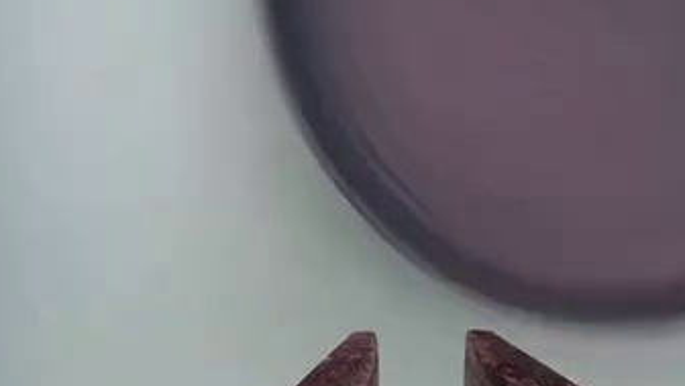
The spot at pixel [241, 321] is how far from the camera (centimeters)? 18.9 cm.
From the camera, how far is the spot at pixel [221, 282] (centimeters)? 18.8 cm.
How far is the spot at pixel [251, 256] from me, looking through this camera (centimeters)? 18.8 cm.
At what distance from the camera does the spot at pixel [598, 162] appear (centimeters)? 18.6 cm.
